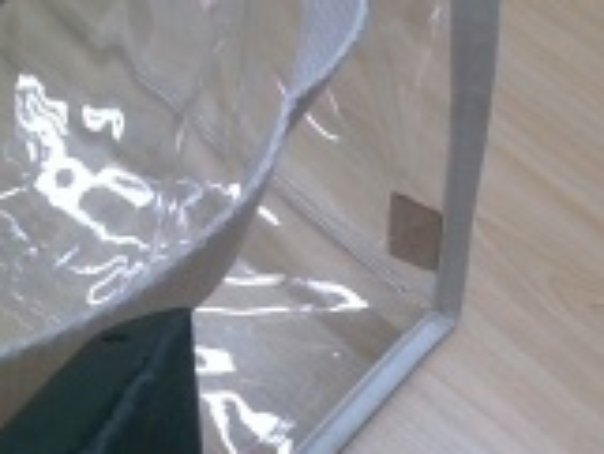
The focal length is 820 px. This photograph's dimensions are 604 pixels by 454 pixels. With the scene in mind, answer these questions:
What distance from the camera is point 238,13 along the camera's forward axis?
1.249 ft

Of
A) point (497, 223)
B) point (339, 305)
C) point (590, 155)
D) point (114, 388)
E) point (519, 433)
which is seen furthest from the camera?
point (590, 155)

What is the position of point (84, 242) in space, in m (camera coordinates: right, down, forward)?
(-0.075, 0.006, 0.298)

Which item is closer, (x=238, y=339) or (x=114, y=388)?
(x=114, y=388)

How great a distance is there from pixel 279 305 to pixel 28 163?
0.108 m

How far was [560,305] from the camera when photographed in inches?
12.00

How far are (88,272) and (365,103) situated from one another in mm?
139

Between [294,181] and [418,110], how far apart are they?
7.1 cm

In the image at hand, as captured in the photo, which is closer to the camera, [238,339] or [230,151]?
[238,339]

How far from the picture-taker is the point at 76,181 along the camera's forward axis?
31.3 centimetres

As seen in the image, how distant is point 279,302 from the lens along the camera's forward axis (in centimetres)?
29.1

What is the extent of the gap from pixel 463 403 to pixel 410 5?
210 mm

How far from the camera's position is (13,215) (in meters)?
0.302

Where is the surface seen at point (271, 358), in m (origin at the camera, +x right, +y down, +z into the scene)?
(-0.010, 0.045, 0.278)

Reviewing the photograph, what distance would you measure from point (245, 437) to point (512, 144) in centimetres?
17.8

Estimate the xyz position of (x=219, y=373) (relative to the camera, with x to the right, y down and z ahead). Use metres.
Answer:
(-0.027, 0.049, 0.272)

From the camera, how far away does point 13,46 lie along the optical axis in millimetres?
351

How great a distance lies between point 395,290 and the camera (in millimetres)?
298

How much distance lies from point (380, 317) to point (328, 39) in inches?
6.65

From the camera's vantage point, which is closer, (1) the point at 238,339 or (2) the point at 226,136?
(1) the point at 238,339

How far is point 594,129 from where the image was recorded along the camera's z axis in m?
0.367

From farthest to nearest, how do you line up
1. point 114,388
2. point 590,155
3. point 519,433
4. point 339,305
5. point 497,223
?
point 590,155
point 497,223
point 339,305
point 519,433
point 114,388

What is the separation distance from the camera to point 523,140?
357mm
